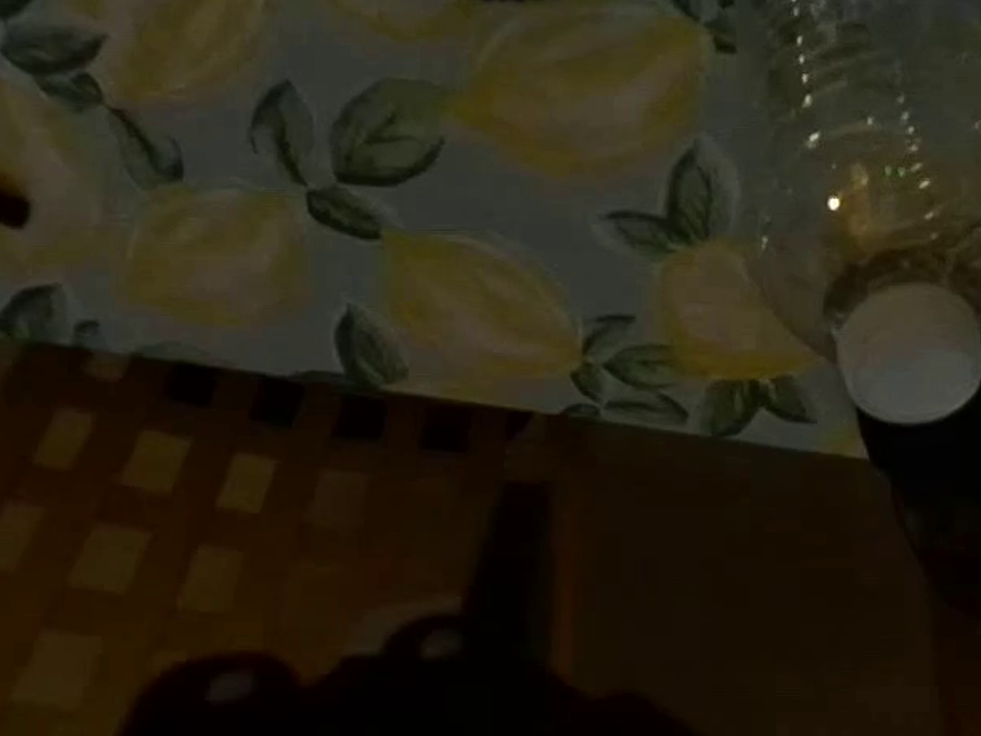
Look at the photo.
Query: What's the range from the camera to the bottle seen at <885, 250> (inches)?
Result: About 9.1 in.
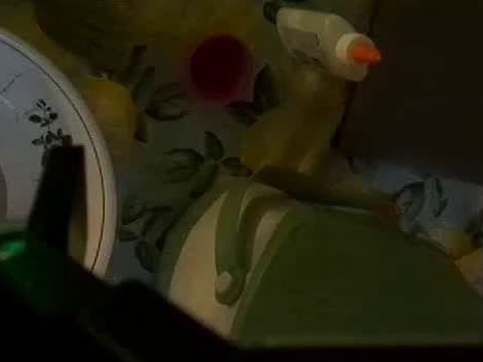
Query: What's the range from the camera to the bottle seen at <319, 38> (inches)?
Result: About 25.1 in.
